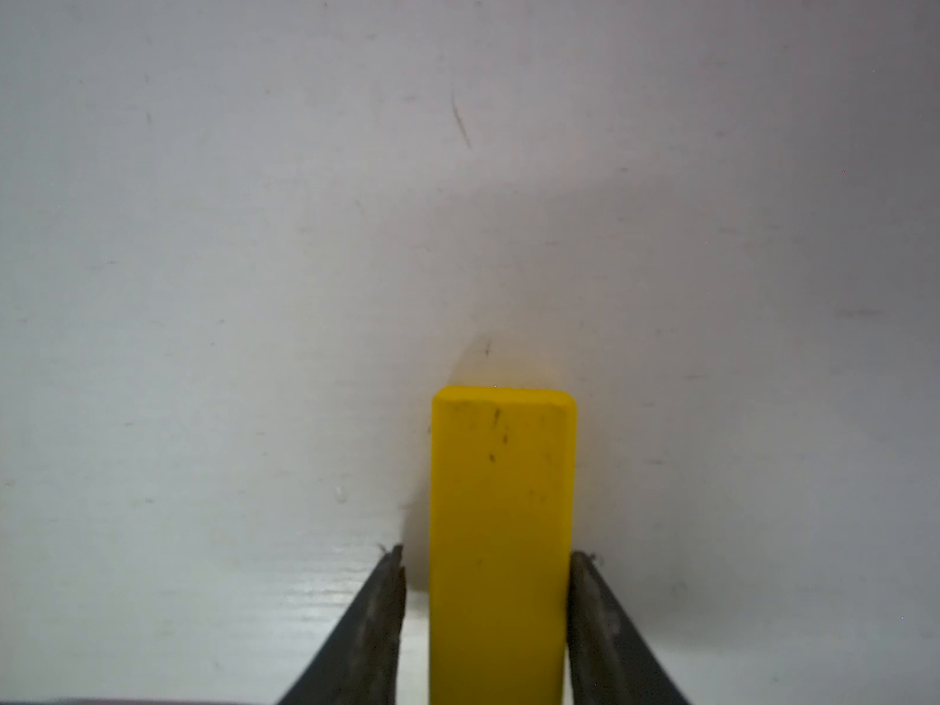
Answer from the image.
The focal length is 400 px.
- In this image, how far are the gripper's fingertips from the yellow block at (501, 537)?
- about 2.1 centimeters
